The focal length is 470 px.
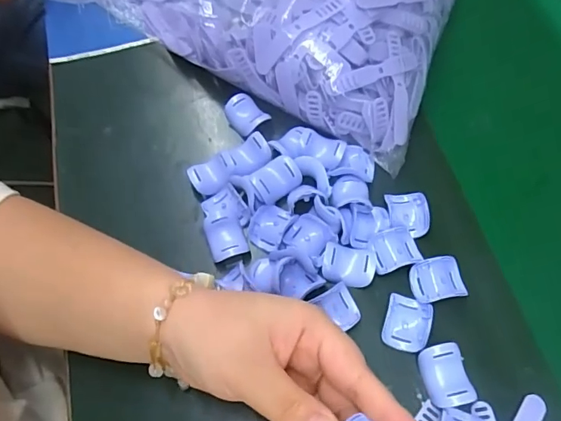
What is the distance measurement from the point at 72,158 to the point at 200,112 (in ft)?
0.405

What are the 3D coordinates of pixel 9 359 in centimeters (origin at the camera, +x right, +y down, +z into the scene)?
(-21.7, 11.9, 37.6)

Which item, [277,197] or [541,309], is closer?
[277,197]

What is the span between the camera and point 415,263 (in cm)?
35.4

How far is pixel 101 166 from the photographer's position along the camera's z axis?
1.389 feet

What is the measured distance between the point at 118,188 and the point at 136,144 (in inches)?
1.80

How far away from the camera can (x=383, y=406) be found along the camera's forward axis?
0.226 metres

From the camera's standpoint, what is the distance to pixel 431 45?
1.458ft

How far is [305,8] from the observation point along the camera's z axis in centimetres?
39.4

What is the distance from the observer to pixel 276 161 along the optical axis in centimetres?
38.9

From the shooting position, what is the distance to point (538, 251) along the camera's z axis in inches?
26.81

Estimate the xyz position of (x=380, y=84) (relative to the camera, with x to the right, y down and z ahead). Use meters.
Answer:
(0.083, -0.105, 0.395)

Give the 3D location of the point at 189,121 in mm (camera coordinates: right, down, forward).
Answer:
(-85, -83, 441)

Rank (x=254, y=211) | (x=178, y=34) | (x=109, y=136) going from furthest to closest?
(x=178, y=34) > (x=109, y=136) > (x=254, y=211)

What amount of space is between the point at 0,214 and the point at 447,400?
32.7cm

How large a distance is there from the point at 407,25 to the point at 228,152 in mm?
197

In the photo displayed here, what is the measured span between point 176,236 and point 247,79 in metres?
0.152

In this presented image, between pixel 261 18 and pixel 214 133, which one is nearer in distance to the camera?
pixel 261 18

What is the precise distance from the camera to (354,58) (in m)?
0.390

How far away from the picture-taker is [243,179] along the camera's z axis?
38.0 centimetres

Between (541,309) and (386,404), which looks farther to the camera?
(541,309)

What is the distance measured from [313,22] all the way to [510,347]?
0.292 metres

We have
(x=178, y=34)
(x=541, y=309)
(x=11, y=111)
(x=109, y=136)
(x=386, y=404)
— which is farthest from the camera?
(x=11, y=111)
